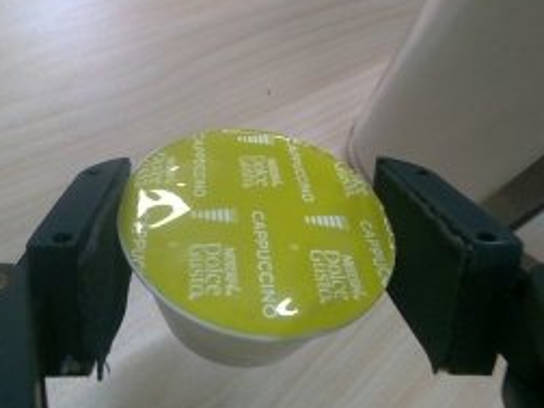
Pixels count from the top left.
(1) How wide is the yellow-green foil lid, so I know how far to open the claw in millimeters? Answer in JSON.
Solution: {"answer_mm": 47}
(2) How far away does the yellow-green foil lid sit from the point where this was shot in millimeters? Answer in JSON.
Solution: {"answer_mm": 79}
